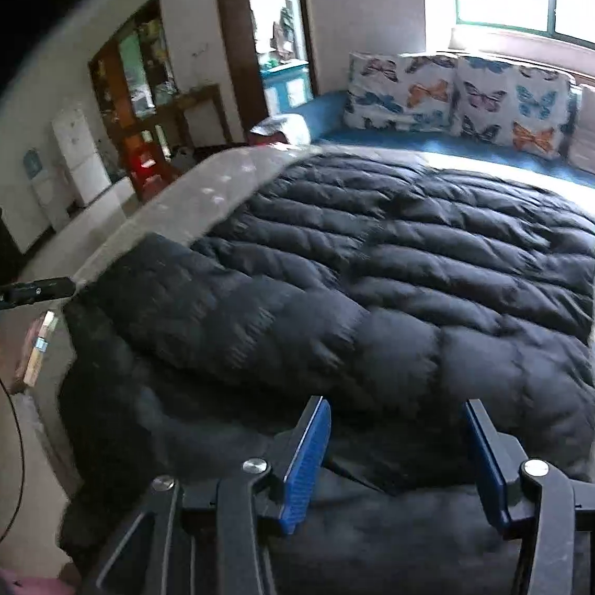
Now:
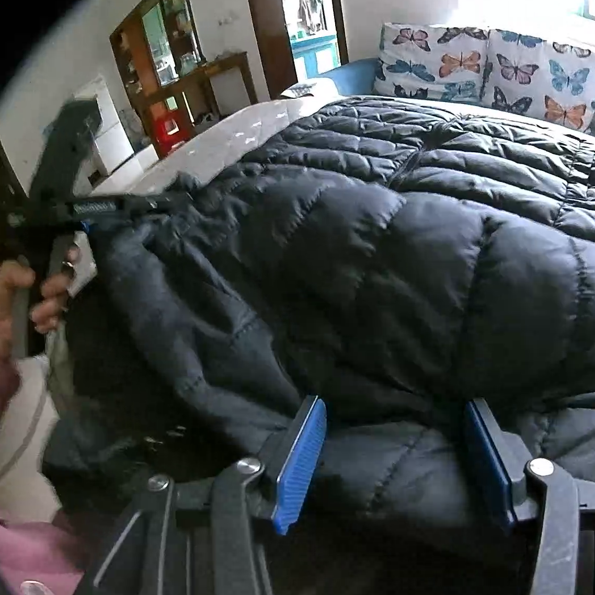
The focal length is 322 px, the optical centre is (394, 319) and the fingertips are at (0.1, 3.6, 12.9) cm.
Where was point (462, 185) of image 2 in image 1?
[419, 270]
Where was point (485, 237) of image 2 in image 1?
[438, 350]
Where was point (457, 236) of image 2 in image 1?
[413, 352]
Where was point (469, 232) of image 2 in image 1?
[423, 347]
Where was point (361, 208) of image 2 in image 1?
[323, 318]
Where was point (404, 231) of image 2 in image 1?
[365, 344]
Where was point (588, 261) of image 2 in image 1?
[530, 370]
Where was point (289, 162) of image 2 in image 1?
[253, 240]
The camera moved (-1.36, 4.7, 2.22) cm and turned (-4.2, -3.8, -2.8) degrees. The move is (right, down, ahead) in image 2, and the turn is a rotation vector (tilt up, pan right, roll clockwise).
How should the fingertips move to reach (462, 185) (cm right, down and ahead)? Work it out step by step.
Match in image 1: (419, 270)
Lens distortion: too large to triangulate
Depth ≈ 23.4 cm
Right of the camera ≈ 5.4 cm
Down from the camera ≈ -10.6 cm
From the fingertips = (right, down, depth) − fingertips = (5.4, -10.6, 23.4) − (0.1, 3.6, 12.9) = (5.3, -14.2, 10.5) cm
If I closed now, would that point be between the fingertips? no
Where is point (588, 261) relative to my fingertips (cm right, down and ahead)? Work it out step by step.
Match in image 1: (530, 370)
Lens distortion: too large to triangulate
Depth ≈ 12.8 cm
Right of the camera ≈ 9.0 cm
Down from the camera ≈ -2.7 cm
From the fingertips = (right, down, depth) − fingertips = (9.0, -2.7, 12.8) − (0.1, 3.6, 12.9) = (8.9, -6.3, -0.1) cm
If I closed now, would that point be between the fingertips? no
